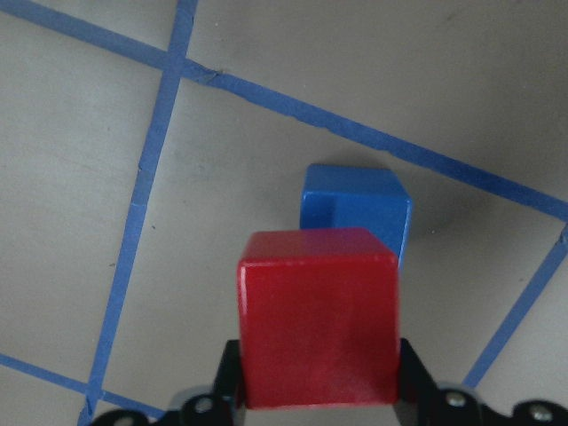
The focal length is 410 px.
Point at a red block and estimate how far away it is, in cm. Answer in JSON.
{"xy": [318, 288], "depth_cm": 12.6}
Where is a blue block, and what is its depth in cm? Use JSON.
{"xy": [342, 197], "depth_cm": 18.3}
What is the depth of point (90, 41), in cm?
21.6
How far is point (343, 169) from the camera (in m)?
0.223
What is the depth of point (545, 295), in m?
0.246
